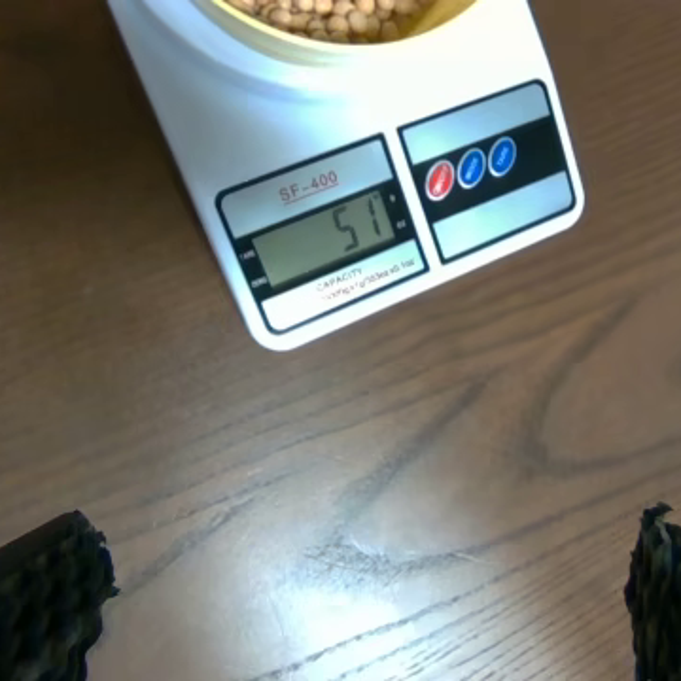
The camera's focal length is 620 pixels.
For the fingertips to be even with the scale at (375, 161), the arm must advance 0.16 m.
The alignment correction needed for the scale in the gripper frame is 0.00 m to the right and 0.03 m up.
